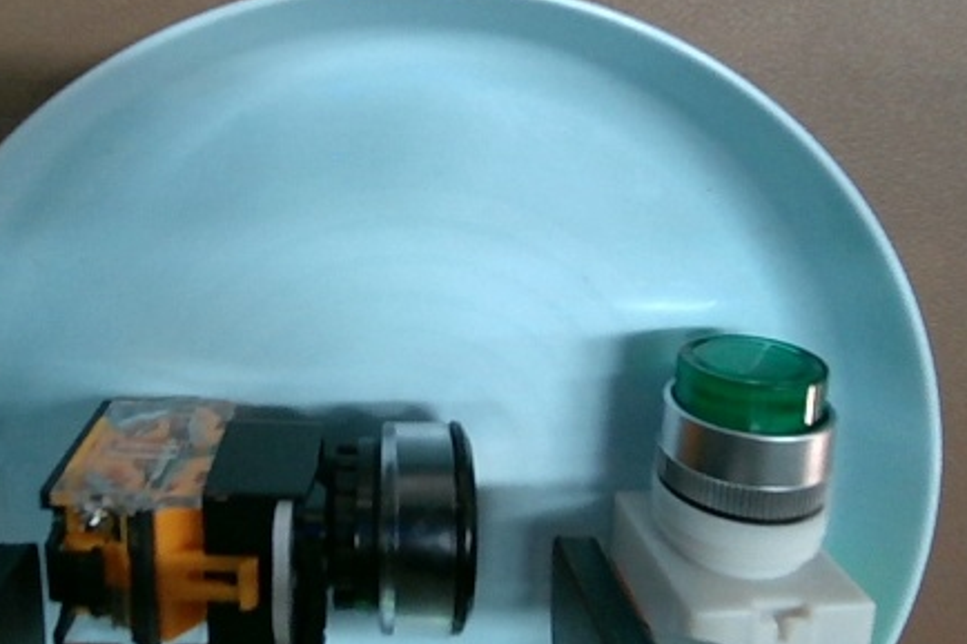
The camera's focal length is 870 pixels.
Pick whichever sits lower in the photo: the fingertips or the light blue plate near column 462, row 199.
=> the fingertips
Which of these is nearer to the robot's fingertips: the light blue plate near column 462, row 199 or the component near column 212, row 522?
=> component
